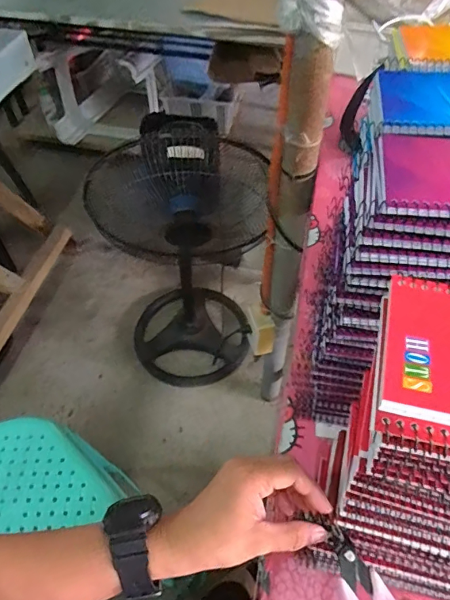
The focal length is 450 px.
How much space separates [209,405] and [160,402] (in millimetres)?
162

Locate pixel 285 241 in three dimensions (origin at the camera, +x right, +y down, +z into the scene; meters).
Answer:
(0.124, -0.117, 0.929)

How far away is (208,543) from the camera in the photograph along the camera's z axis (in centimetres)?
30.2

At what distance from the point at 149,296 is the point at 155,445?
56.3cm

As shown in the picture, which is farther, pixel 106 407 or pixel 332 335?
pixel 106 407

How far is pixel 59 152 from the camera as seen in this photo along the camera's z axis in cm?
210.4

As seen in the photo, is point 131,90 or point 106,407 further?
point 131,90

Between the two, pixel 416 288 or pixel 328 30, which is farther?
pixel 328 30

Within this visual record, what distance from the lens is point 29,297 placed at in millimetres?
1480

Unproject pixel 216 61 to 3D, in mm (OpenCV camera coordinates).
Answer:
(-30, -789, 1538)

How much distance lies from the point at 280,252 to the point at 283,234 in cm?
5.9

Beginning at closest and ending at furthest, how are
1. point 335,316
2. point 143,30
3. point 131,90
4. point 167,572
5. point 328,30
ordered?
point 167,572, point 335,316, point 328,30, point 143,30, point 131,90

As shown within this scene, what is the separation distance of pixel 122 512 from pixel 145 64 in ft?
6.490

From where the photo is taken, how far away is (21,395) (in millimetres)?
1435

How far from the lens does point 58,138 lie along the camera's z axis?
82.56 inches

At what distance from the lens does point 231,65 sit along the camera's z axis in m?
1.540

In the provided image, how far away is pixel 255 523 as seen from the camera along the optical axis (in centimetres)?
30.6

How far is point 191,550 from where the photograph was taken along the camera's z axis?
30.2 centimetres

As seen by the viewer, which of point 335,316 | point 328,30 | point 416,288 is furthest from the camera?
point 328,30

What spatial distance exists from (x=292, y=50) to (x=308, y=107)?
7.7cm

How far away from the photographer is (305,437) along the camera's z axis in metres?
0.481

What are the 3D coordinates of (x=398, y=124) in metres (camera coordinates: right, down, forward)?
(0.133, -0.133, 0.351)

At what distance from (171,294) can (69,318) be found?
0.376 m
